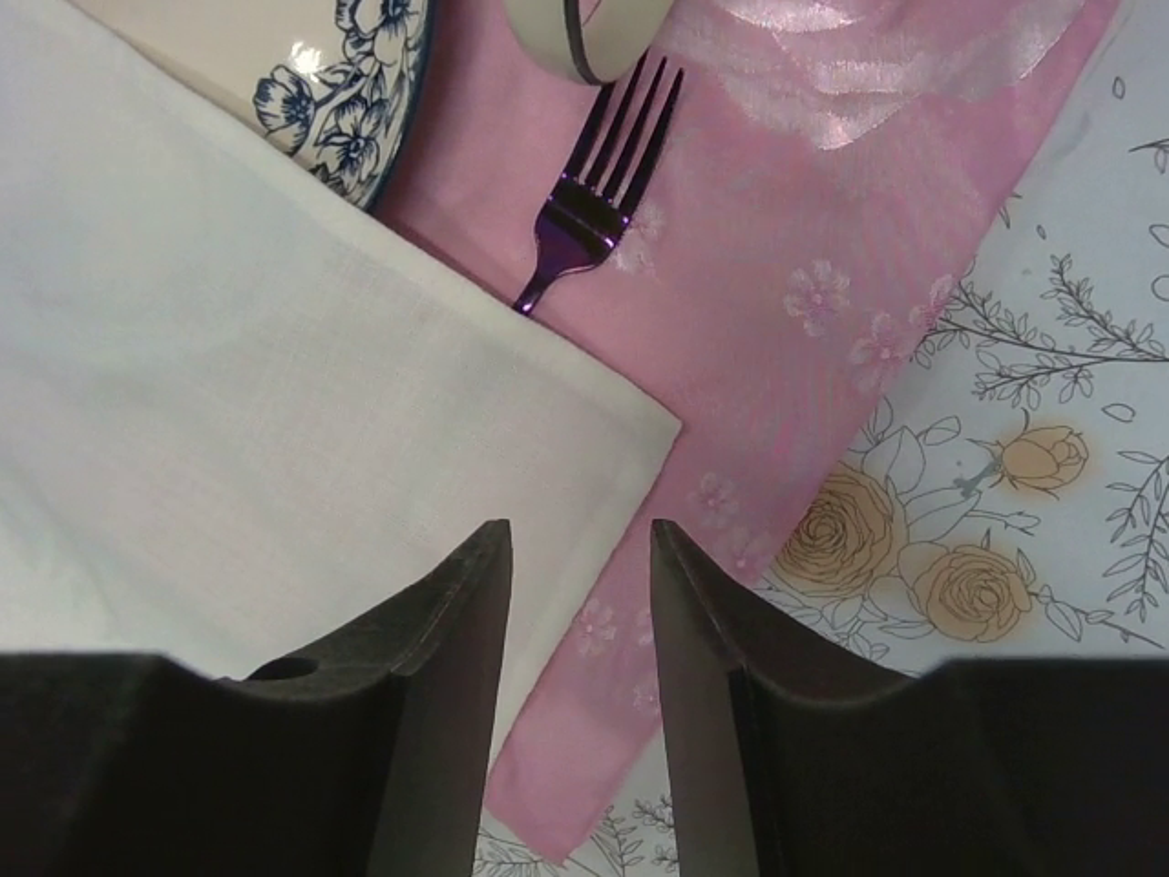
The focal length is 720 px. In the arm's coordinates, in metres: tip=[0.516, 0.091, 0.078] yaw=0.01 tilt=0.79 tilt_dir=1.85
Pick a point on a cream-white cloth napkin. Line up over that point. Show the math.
Cream-white cloth napkin: pixel (265, 410)
Spot straight below the gripper: (633, 491)
Gap right in the picture ≈ -0.119 m
Gap up in the picture ≈ 0.021 m
Picture right, in the arm's axes = (cos(yaw), sin(yaw)) = (cos(0.01), sin(0.01)) = (1.000, 0.010)
Picture up, in the arm's axes = (-sin(yaw), cos(yaw)) = (-0.010, 1.000)
Move = gap right * picture right + gap up * picture up = -0.119 * (1.000, 0.010) + 0.021 * (-0.010, 1.000) = (-0.119, 0.020) m
Target = tip + move = (0.516, 0.091) + (-0.119, 0.020) = (0.397, 0.111) m
Distance to move = sqrt((-0.119)^2 + 0.020^2) = 0.121 m
Lined up already (within 0.02 m)? 0.121 >= 0.02, so no
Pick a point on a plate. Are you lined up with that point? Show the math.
Plate: pixel (318, 73)
Spot straight below the gripper: (633, 491)
Gap right in the picture ≈ -0.093 m
Gap up in the picture ≈ 0.120 m
Picture right, in the arm's axes = (cos(yaw), sin(yaw)) = (cos(0.01), sin(0.01)) = (1.000, 0.010)
Picture up, in the arm's axes = (-sin(yaw), cos(yaw)) = (-0.010, 1.000)
Move = gap right * picture right + gap up * picture up = -0.093 * (1.000, 0.010) + 0.120 * (-0.010, 1.000) = (-0.094, 0.119) m
Target = tip + move = (0.516, 0.091) + (-0.094, 0.119) = (0.422, 0.210) m
Distance to move = sqrt((-0.094)^2 + 0.119^2) = 0.152 m
Lined up (within 0.02 m)? 0.152 >= 0.02, so no
